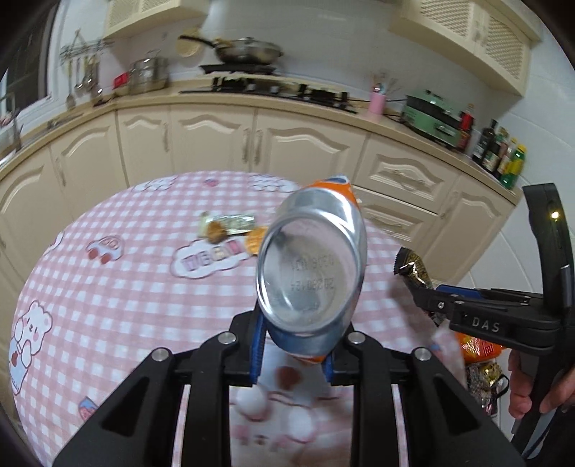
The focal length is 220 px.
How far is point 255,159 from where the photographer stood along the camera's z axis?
812 mm

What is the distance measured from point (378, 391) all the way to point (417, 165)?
32.73 inches

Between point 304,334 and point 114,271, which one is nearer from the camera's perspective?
point 304,334

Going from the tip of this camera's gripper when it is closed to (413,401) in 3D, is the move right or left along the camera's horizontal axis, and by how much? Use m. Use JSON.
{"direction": "right", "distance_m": 0.040}

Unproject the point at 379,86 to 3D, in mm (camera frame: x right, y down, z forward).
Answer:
(458, -785, 859)

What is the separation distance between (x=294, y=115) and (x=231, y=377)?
0.772 metres

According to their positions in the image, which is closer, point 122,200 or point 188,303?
point 188,303

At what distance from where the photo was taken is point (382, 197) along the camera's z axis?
80.1 cm

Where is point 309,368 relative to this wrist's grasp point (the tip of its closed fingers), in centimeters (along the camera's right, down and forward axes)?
(1.7, 6.9, 2.8)

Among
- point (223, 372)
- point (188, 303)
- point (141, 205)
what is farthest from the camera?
point (141, 205)

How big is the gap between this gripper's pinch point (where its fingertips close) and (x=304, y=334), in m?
0.060

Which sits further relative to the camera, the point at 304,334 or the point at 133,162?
the point at 133,162

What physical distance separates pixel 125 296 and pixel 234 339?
17.1 centimetres

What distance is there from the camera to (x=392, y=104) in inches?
37.10

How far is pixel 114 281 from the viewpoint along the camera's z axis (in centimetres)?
17.8

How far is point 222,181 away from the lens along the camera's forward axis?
1.121ft

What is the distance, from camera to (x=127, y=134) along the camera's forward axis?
0.805 meters

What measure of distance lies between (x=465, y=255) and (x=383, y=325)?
105.1cm

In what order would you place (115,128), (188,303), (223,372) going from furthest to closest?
(115,128)
(188,303)
(223,372)

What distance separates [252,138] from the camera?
75.9 cm

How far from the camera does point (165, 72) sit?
949 mm

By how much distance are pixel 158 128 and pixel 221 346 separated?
1.053 meters

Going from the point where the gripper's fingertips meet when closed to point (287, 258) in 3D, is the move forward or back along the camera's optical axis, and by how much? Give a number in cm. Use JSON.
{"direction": "back", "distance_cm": 5.1}

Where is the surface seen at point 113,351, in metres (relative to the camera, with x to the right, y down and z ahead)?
(-0.153, 0.097, 0.129)

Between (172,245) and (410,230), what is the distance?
91.6 cm

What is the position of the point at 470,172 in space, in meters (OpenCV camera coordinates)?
(0.701, -0.264, 0.615)

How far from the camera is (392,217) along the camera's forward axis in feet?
2.776
